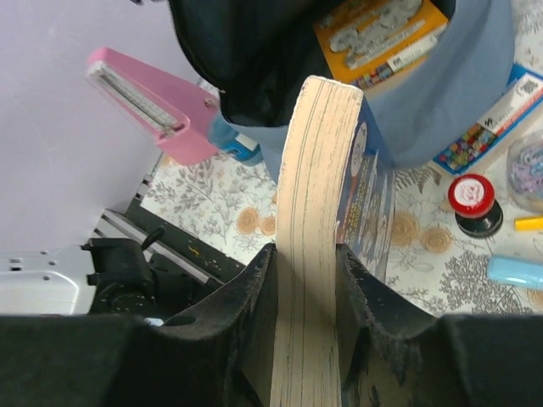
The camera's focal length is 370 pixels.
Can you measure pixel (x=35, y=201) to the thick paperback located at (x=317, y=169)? Between pixel (x=35, y=201) and the thick paperback located at (x=317, y=169), the distance is 67.6 cm.
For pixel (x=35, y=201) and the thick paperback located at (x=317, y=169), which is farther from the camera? Comparing how far pixel (x=35, y=201) and the thick paperback located at (x=317, y=169) are from the camera, the farther is pixel (x=35, y=201).
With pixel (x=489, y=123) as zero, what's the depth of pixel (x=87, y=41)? From the camera, pixel (x=87, y=41) is more distant than pixel (x=489, y=123) by 30.3 cm.
